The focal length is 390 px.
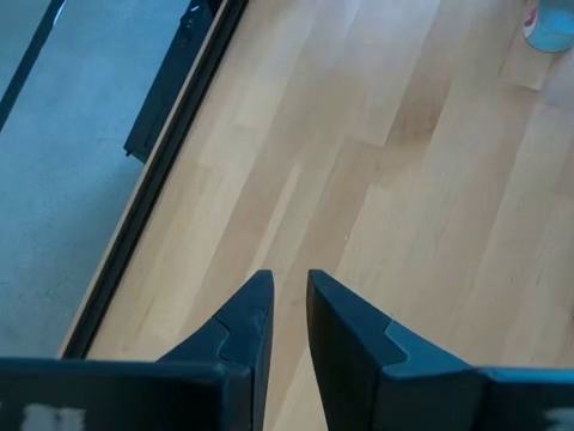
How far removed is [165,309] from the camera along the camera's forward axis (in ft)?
1.50

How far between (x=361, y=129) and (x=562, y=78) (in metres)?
0.23

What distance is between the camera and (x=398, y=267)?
0.45m

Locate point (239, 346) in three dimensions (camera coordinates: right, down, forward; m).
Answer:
(-0.008, 0.021, 0.062)

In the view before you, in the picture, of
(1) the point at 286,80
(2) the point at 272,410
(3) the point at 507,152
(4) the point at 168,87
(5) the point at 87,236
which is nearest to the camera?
(2) the point at 272,410

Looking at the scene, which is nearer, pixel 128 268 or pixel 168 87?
pixel 128 268

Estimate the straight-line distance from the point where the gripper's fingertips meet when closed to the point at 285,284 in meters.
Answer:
0.35

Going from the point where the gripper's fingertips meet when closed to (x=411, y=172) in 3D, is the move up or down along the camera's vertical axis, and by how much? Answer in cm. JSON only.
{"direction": "up", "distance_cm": 6.9}

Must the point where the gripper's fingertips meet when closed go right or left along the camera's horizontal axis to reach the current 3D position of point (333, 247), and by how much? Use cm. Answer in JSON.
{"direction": "right", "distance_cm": 5.2}

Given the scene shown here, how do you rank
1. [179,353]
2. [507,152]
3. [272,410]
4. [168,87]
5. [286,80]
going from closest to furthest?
[179,353], [272,410], [507,152], [286,80], [168,87]

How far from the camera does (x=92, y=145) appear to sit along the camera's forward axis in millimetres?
1402

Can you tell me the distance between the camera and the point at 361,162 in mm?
474

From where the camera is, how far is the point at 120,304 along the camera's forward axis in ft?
1.51

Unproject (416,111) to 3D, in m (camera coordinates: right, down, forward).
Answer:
(0.154, -0.124, 0.481)

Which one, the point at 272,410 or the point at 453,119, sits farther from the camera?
the point at 453,119

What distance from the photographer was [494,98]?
47.6 centimetres

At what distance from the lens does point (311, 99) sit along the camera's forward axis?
496mm

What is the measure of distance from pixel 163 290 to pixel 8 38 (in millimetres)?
1726

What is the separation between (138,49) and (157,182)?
1.23 meters

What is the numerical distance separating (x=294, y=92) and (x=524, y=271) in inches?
13.07

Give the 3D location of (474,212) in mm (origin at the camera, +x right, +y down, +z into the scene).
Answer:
(207, -3, 450)

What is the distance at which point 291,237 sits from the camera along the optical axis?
1.516 ft

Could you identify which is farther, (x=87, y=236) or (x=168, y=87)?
(x=87, y=236)

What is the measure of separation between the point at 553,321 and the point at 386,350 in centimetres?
44.8

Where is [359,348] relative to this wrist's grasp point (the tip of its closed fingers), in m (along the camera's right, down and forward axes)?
(0.012, 0.002, -0.043)

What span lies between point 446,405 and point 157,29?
170.5 centimetres

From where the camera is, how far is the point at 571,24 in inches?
17.94
